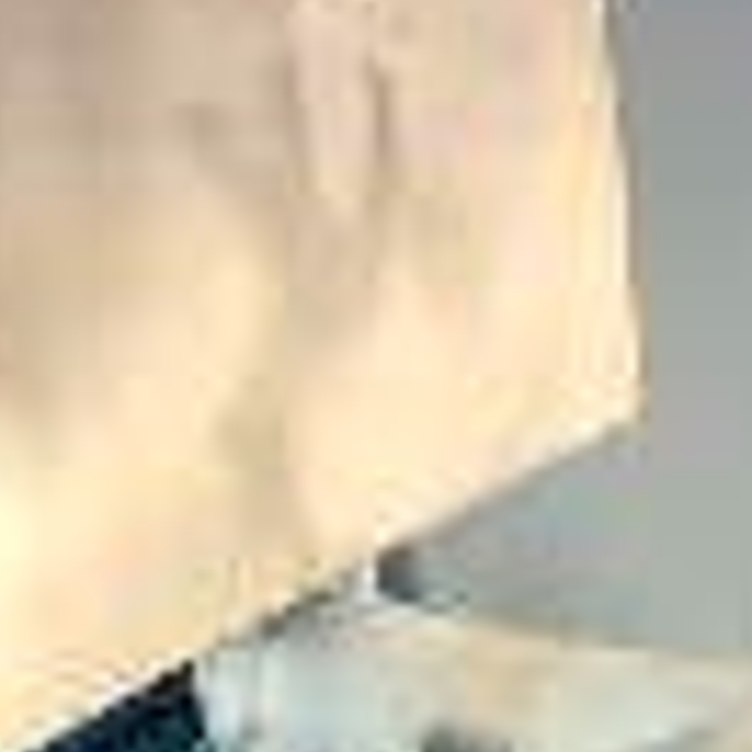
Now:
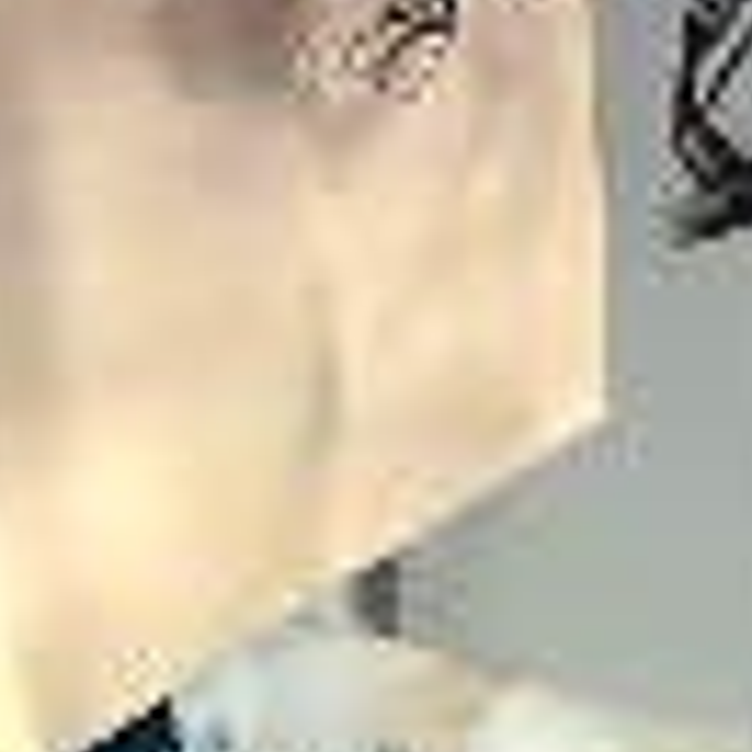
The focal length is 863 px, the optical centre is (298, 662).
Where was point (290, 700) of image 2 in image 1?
[322, 681]
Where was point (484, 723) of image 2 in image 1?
[550, 695]
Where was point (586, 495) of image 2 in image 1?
[613, 534]
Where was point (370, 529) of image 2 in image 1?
[403, 503]
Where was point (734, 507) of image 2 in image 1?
out of view
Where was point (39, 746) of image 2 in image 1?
[44, 704]
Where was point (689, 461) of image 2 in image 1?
[716, 492]
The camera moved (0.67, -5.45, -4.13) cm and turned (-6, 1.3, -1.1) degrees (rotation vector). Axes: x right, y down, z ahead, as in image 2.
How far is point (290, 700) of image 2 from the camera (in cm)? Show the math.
Same point in image 1: (322, 681)
Lens distortion: small
Corrected for the turn = (322, 681) rotated by (6, -1.3, 1.1) degrees = (303, 591)
Disparity in y = 591 - 700 = -109 px
Pixels from centre = 591 - 662 = -71 px
Depth = (focal length × move down - pixels from centre × move ahead) / disparity = (863 × (-5.45) - (-71) × (-4.13)) / (-109) = (-4703.35 - 293.23) / (-109) = -4996.58 / (-109) = 45.8 cm
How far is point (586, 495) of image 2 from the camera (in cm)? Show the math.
Same point in image 1: (613, 534)
Lens distortion: too large to triangulate
Depth by eye ≈ 123.4 cm
